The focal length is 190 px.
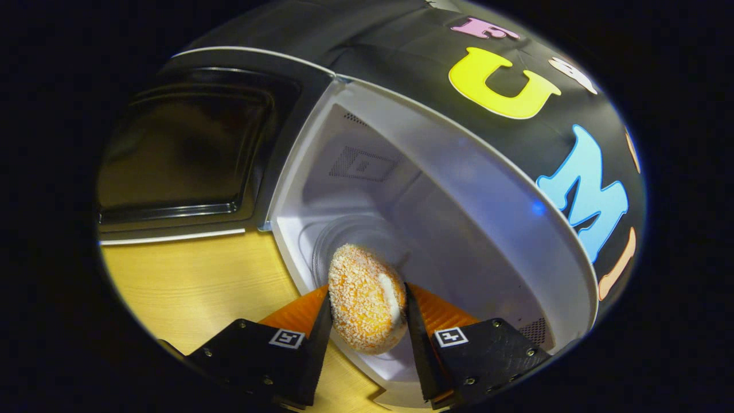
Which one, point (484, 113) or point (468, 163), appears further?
point (484, 113)

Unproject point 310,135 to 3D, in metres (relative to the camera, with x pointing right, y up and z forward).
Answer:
(-0.056, 0.085, 0.164)

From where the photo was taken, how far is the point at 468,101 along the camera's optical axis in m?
0.396

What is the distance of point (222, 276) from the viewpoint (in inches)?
6.38

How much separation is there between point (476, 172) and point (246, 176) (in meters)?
0.208

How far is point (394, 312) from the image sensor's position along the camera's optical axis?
104mm

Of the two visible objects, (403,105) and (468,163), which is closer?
(468,163)

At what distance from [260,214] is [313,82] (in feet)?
0.627

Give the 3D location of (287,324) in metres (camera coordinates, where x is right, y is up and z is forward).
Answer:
(-0.044, -0.071, 0.076)

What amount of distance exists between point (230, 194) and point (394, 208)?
0.296 metres

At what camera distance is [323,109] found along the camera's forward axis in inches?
5.80

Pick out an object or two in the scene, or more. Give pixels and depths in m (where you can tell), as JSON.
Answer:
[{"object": "food", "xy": [367, 298], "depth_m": 0.109}, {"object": "microwave oven", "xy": [459, 190], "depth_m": 0.076}, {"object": "oven door", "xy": [183, 149]}, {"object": "glass turntable", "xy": [350, 241]}]

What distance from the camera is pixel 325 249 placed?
0.773 feet

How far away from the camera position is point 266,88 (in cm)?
10.4

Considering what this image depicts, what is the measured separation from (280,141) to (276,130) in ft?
0.052

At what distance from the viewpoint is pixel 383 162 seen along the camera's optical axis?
31.5cm

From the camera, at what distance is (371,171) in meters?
0.316

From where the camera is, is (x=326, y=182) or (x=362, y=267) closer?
(x=362, y=267)
